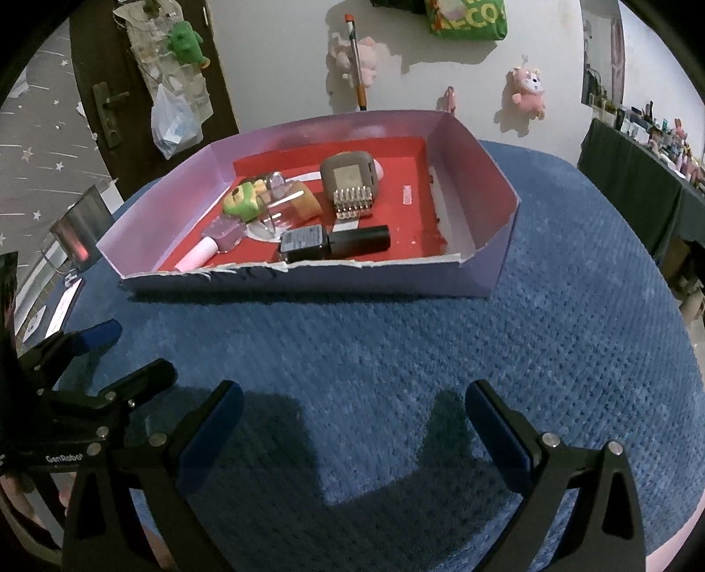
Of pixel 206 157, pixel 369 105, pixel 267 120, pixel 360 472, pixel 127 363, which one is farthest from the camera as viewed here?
pixel 267 120

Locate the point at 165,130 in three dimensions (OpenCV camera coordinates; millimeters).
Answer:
(-649, -604, 615)

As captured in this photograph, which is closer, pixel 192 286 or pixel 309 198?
pixel 192 286

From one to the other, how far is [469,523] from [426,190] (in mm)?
257

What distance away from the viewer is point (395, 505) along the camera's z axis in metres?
0.092

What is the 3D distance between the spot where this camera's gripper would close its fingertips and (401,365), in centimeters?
2.5

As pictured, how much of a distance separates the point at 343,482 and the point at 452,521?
0.053 metres

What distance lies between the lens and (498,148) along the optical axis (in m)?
0.324

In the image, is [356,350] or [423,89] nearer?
[356,350]

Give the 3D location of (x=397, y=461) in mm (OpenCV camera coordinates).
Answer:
(20, 70, 105)

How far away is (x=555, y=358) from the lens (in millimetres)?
120

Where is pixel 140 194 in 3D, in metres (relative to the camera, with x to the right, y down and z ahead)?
(-0.512, -0.267, 0.460)

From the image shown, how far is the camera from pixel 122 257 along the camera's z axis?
0.615 feet

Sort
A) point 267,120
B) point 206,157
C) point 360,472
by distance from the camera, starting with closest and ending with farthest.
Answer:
1. point 360,472
2. point 206,157
3. point 267,120

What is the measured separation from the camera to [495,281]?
0.142m

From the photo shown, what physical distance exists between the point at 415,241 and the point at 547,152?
1388 millimetres

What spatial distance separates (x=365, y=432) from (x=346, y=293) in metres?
0.085

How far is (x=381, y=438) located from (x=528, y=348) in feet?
0.309

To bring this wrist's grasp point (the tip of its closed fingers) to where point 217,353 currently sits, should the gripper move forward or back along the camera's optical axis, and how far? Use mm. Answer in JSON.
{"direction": "forward", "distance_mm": 25}

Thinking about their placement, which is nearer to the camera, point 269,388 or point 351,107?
point 269,388

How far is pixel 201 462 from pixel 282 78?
1429 mm

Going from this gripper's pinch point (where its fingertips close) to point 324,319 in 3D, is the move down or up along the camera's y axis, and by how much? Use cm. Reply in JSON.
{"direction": "up", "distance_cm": 2.8}

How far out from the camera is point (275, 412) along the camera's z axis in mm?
126

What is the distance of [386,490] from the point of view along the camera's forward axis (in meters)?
0.097

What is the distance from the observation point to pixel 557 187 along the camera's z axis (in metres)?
0.241

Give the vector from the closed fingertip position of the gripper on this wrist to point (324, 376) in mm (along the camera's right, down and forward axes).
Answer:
(-16, 1, 7)

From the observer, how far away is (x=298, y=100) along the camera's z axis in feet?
3.288
